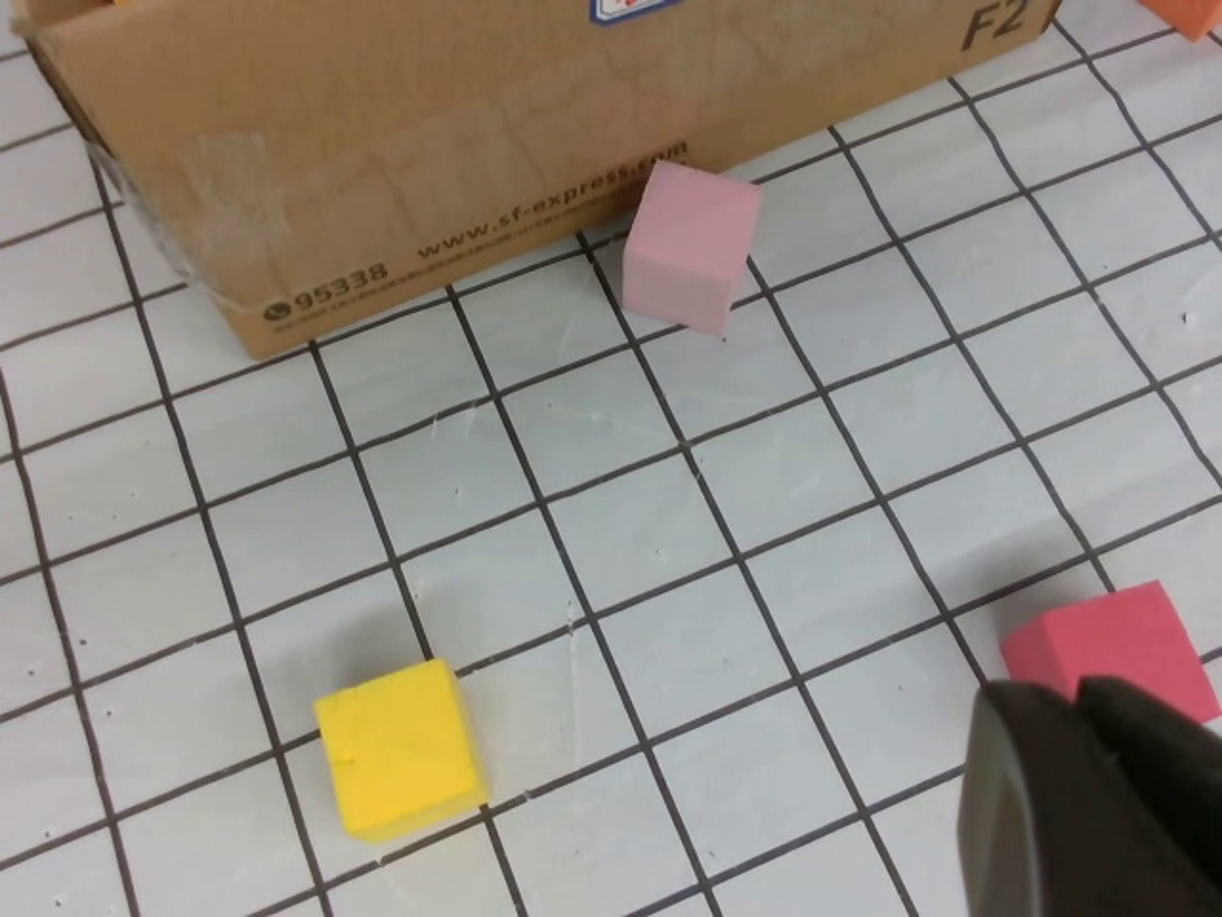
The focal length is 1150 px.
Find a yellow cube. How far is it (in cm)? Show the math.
Pixel: (396, 730)
Edges: (333, 773), (470, 733)
Apparent span = sqrt((470 - 333)^2 + (773 - 733)^2) = 143 px
Real span ≈ 3.7 cm
Depth = focal length * real span / apparent span = 1150 * 3.7 / 143 = 29.8 cm
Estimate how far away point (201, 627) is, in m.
0.35
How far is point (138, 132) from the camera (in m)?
0.27
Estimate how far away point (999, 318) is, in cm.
38.8
